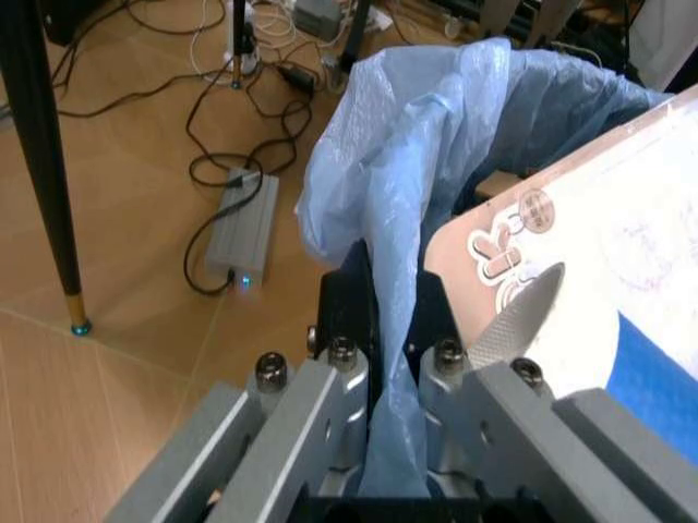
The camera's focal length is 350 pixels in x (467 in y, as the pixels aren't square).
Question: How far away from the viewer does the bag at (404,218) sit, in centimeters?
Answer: Approx. 10.6 centimeters

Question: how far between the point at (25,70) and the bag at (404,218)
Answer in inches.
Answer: Approx. 20.4 inches

